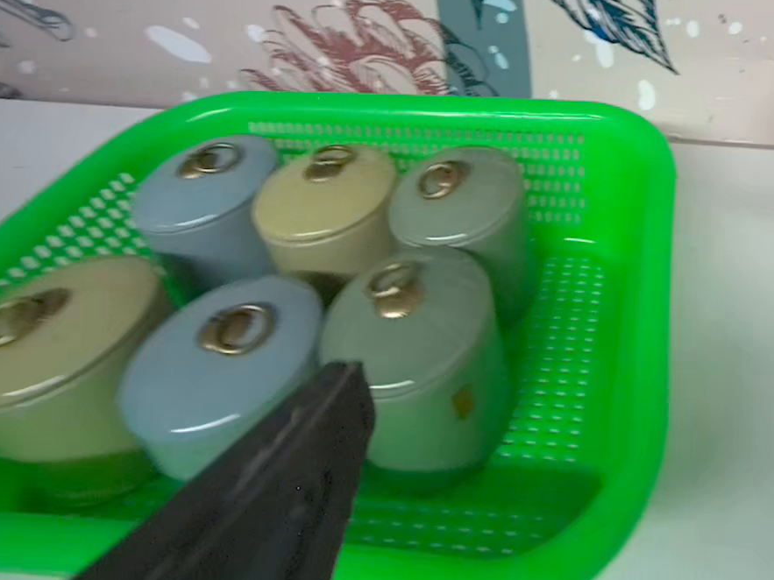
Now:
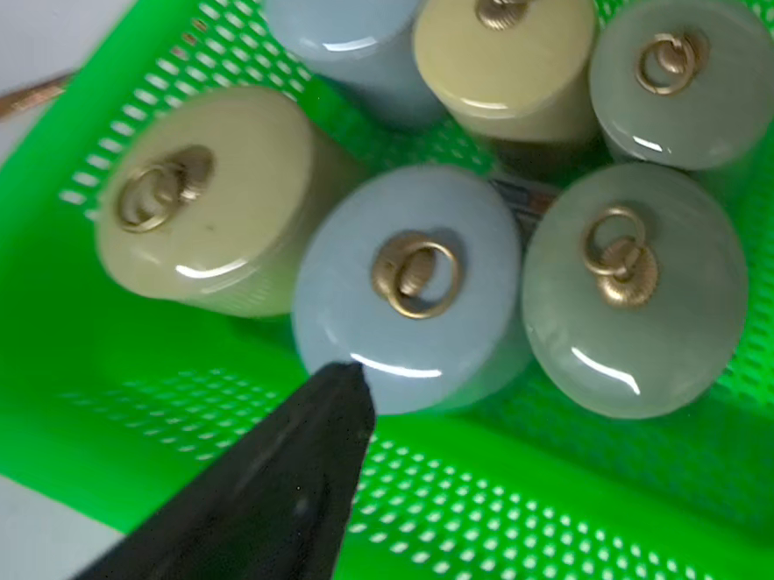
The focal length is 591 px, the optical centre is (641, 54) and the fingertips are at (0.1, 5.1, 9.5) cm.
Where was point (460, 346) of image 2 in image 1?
[267, 372]
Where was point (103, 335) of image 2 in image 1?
out of view
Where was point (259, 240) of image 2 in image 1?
[98, 347]
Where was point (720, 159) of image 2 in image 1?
[477, 237]
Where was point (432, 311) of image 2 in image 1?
[245, 349]
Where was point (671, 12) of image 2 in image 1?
[446, 157]
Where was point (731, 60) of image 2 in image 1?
[484, 175]
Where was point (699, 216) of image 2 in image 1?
[456, 262]
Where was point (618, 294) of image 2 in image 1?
[392, 311]
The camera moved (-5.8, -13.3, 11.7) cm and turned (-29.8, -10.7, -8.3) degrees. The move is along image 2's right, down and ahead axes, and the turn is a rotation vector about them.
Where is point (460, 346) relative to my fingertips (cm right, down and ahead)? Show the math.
Match in image 1: (267, 372)
Lens distortion: small
Without the rotation = (267, 372) rotated by (29.8, 10.7, 8.3) degrees = (421, -11)
Disparity in y = -11 − 346 = -357 px
Pixels from centre = -11 − 54 = -65 px
Depth = (focal length × move down − pixels from centre × move ahead) / disparity = (591 × (-13.3) − (-65) × 11.7) / (-357) = (-7860.3 − (-760.5)) / (-357) = -7099.8 / (-357) = 19.9 cm
Right of the camera ≈ -6.1 cm
Down from the camera ≈ 9.2 cm
From the fingertips = (right, down, depth) − fingertips = (-6.1, 9.2, 19.9) − (0.1, 5.1, 9.5) = (-6.2, 4.1, 10.4) cm
Is that point where the fingertips would close? no
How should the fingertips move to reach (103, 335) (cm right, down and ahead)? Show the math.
Match in image 1: out of view, so can't triangulate
Estimated depth ≈ 23.7 cm
Right of the camera ≈ -21.7 cm
Down from the camera ≈ 10.6 cm
From the fingertips = (right, down, depth) − fingertips = (-21.7, 10.6, 23.7) − (0.1, 5.1, 9.5) = (-21.8, 5.5, 14.2) cm
Is that point where the fingertips would close? no
